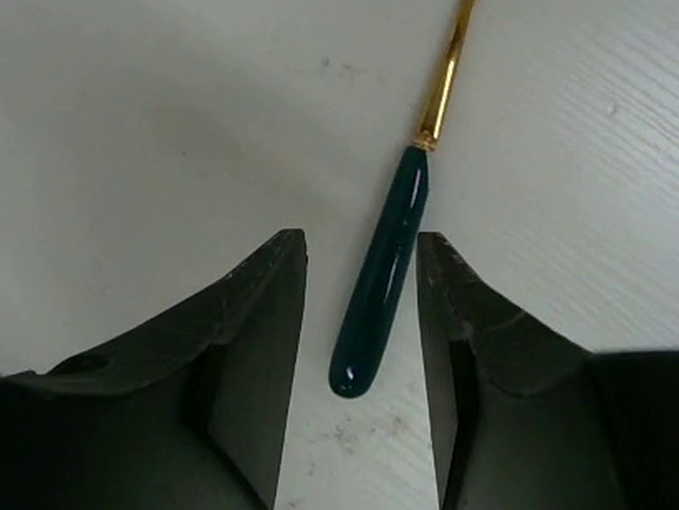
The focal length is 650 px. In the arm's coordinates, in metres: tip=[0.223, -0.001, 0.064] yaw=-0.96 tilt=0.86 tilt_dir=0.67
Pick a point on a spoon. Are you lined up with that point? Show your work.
Spoon: pixel (457, 50)
Spot straight below the gripper: (388, 221)
Offset right in the picture ≈ 0.022 m
Offset up in the picture ≈ 0.053 m
Picture right, in the arm's axes = (cos(yaw), sin(yaw)) = (cos(-0.96), sin(-0.96)) = (0.574, -0.819)
Picture up, in the arm's axes = (-sin(yaw), cos(yaw)) = (0.819, 0.574)
Move = offset right × picture right + offset up × picture up = 0.022 × (0.574, -0.819) + 0.053 × (0.819, 0.574) = (0.056, 0.012) m
New position = tip + move = (0.223, -0.001) + (0.056, 0.012) = (0.279, 0.011) m
Length of the move = √(0.056² + 0.012²) = 0.057 m
Lined up (within 0.02 m)? 0.057 ≥ 0.02, so no
